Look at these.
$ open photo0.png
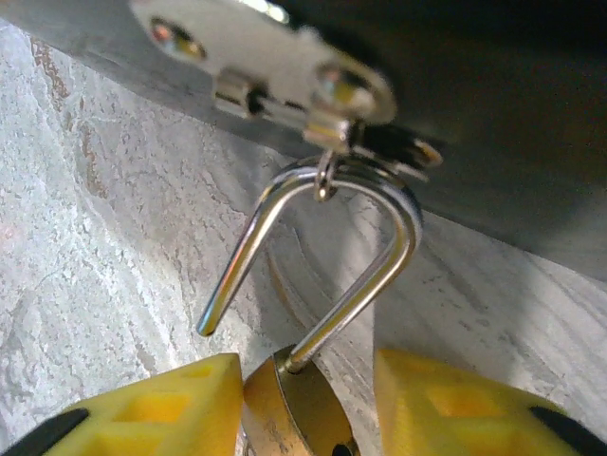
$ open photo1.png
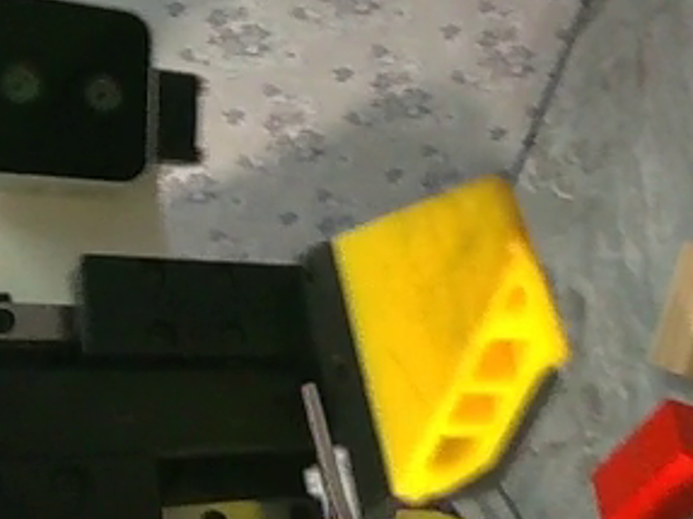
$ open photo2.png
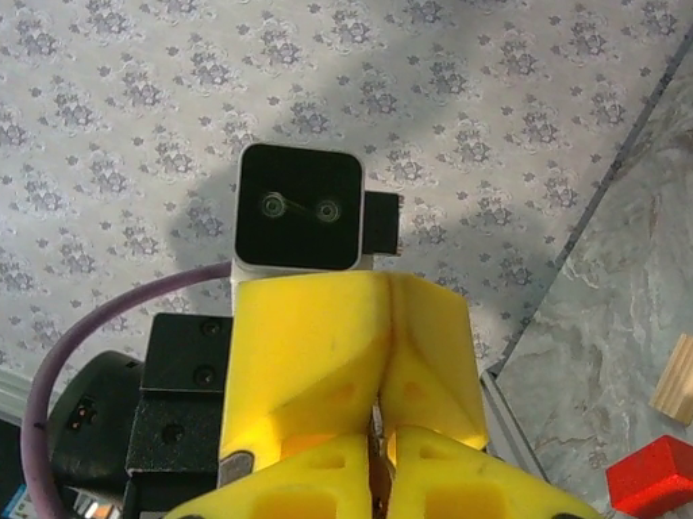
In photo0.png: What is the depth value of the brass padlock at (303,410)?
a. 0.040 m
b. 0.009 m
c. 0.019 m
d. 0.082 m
d. 0.082 m

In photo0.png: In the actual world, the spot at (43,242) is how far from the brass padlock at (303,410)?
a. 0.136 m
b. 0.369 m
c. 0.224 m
a. 0.136 m

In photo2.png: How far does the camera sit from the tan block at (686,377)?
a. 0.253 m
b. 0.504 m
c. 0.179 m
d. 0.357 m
d. 0.357 m

